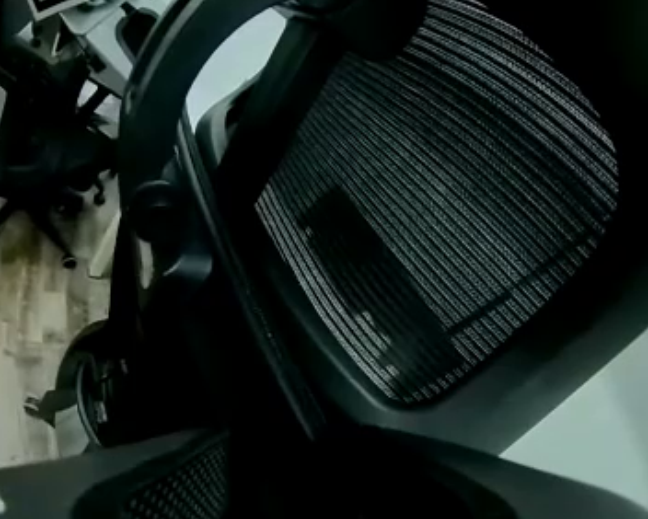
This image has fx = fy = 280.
Prompt: Find the distance between the surface at (x=83, y=284) and the surface at (x=92, y=317). Answer in a sentence.
Response: The surface at (x=92, y=317) lies at a distance from the surface at (x=83, y=284) of about 16.8 centimetres.

Prompt: Range to the surface at (x=94, y=275)? Answer in a sentence.
Response: Relative to the camera, the surface at (x=94, y=275) sits at a depth of 99.7 centimetres.

Prompt: What is the distance between the camera and the surface at (x=83, y=284)? Answer in a sentence.
Response: The surface at (x=83, y=284) appears at a camera distance of 93.9 centimetres.

Prompt: Distance from camera: which is greater, the surface at (x=83, y=251) or the surface at (x=61, y=282)? Answer in a sentence.
Response: When the surface at (x=83, y=251) and the surface at (x=61, y=282) are compared by camera distance, the farther is the surface at (x=83, y=251).

Prompt: Tell me the distance from the viewpoint to the surface at (x=43, y=354). Answer in a sentence.
Response: The range from the camera to the surface at (x=43, y=354) is 64.7 centimetres.

